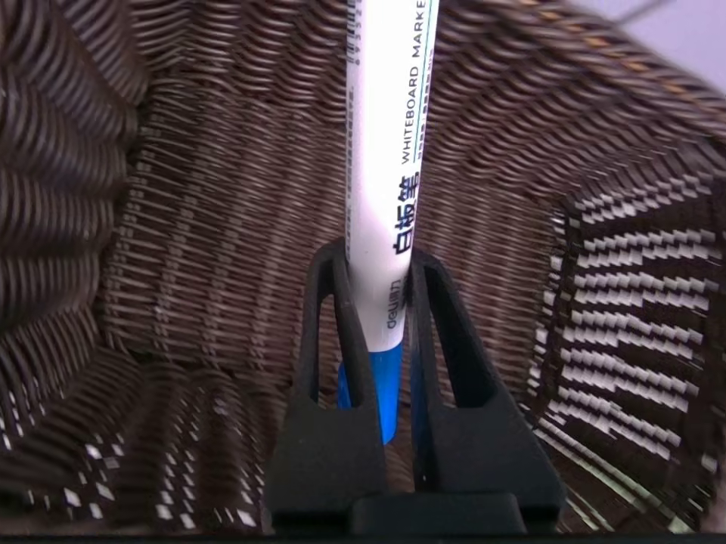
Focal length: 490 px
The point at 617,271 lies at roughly 25.6 centimetres from the camera.
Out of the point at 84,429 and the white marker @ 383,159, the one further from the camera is the point at 84,429.
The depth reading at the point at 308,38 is 18.7 centimetres.
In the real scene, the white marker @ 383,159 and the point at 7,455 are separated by 12.8 centimetres, point to point.
